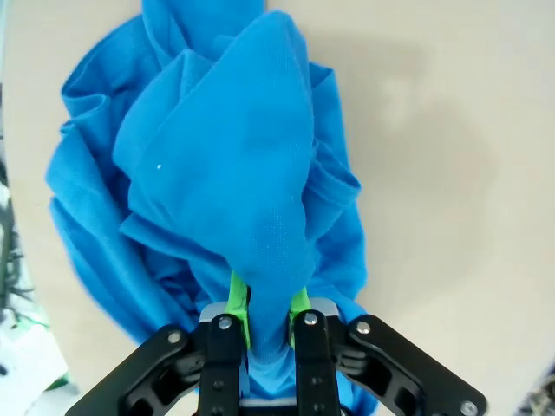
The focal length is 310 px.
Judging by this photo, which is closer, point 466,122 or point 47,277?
point 466,122

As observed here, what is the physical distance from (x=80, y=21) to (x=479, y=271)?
1.206 ft

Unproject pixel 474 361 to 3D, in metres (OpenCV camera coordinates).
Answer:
(0.166, 0.129, 0.211)

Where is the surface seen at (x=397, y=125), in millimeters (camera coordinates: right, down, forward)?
(70, -52, 175)

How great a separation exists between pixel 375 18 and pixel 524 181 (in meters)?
0.144

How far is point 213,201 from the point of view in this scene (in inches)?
4.40

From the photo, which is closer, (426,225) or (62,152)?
(62,152)

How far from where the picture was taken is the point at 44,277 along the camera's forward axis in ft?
0.899

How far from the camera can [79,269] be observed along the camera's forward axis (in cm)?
16.7

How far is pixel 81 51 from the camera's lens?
19.5 centimetres

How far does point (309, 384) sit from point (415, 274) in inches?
5.81

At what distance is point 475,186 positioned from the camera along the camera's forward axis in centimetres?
17.6

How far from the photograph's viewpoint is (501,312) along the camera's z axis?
0.195 m

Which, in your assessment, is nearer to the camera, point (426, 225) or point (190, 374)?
point (190, 374)

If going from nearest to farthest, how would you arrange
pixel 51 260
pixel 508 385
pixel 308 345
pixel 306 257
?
pixel 308 345
pixel 306 257
pixel 508 385
pixel 51 260

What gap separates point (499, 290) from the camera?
0.628ft

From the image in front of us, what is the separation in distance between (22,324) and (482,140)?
0.779 meters

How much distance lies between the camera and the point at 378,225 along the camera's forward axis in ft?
0.641

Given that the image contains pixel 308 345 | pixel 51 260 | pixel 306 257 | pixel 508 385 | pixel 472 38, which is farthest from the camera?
pixel 51 260

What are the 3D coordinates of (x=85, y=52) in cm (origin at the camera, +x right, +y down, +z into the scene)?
(-15.7, -12.7, 19.5)

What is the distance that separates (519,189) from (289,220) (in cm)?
16.9

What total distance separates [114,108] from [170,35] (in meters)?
0.050

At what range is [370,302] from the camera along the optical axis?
8.35 inches
